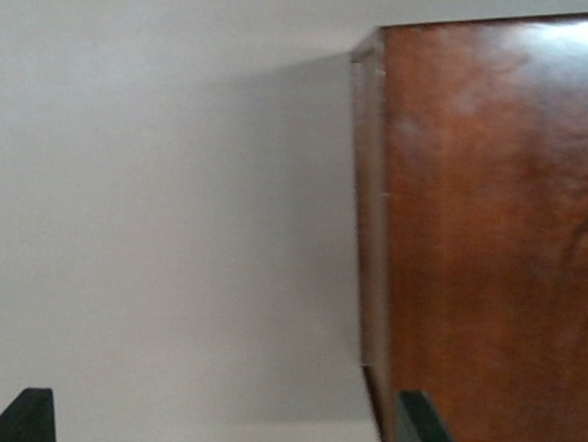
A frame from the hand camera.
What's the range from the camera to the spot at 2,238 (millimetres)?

Roughly 629 mm.

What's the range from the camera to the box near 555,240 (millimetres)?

Roughly 409 mm.

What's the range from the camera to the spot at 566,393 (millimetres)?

Roughly 433 mm.

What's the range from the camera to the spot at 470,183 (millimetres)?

Roughly 402 mm.

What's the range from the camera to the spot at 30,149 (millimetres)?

Roughly 609 mm.

